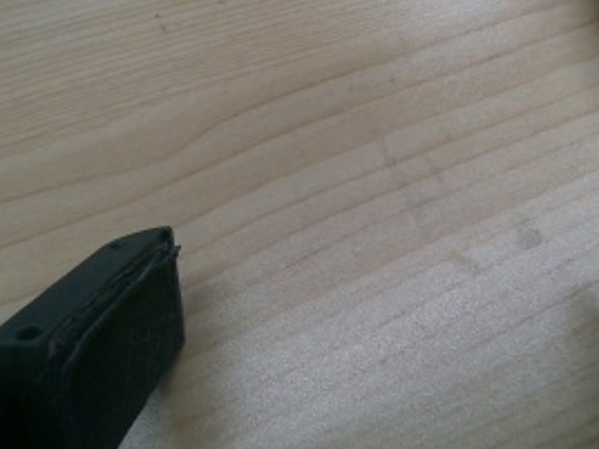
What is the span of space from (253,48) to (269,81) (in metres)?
0.013

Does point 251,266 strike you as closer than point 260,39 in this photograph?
Yes

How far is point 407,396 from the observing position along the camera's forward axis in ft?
0.337

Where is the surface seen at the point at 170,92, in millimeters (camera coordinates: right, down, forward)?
(-36, -37, 140)

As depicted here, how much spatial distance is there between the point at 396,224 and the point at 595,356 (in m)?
0.054

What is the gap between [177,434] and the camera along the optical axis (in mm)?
105

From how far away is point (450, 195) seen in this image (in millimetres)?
121

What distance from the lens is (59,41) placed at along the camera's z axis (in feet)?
0.496

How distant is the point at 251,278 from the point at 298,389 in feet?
0.092

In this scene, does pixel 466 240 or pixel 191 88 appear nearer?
pixel 466 240

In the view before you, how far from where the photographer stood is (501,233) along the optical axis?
0.116 metres

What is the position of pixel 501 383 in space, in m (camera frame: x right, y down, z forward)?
(0.044, 0.035, 0.102)

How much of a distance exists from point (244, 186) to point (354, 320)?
44 millimetres

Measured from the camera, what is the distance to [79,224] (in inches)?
5.01

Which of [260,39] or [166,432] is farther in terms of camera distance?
[260,39]

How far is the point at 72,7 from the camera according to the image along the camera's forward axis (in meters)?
0.155

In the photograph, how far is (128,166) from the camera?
0.434 ft

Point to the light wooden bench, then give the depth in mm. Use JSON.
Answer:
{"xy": [298, 155], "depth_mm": 128}
